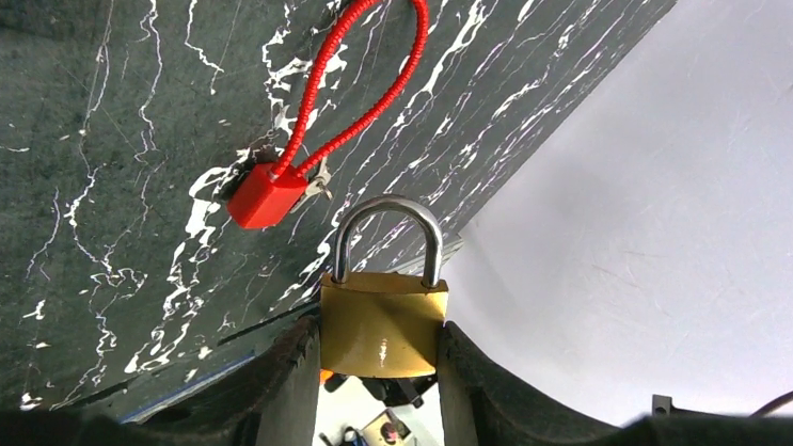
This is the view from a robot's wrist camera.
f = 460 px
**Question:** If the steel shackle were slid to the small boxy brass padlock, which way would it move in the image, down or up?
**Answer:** down

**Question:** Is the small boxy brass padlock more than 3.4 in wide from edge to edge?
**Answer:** no

